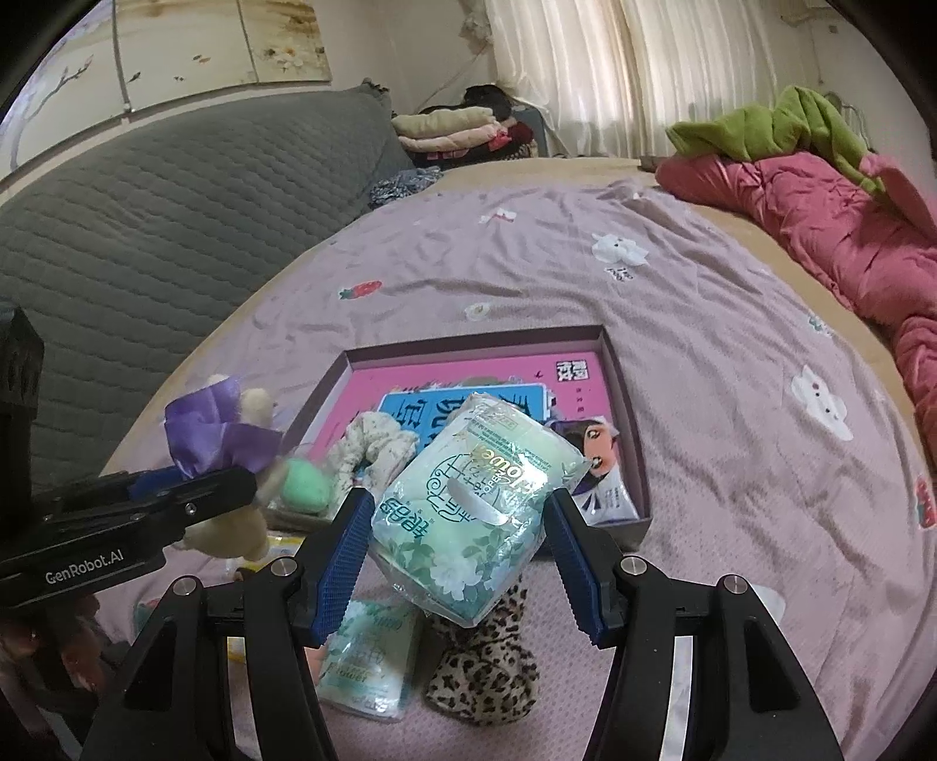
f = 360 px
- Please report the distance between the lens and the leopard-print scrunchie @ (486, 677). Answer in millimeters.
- Roughly 158 mm from the viewpoint.
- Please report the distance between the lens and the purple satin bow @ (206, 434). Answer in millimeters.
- Roughly 130 mm from the viewpoint.
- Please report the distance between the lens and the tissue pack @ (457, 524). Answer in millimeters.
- Roughly 113 mm from the viewpoint.
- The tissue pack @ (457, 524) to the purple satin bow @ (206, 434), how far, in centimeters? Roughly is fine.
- Best guess: 11 cm.
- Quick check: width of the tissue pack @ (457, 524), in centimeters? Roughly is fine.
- It measures about 5 cm.
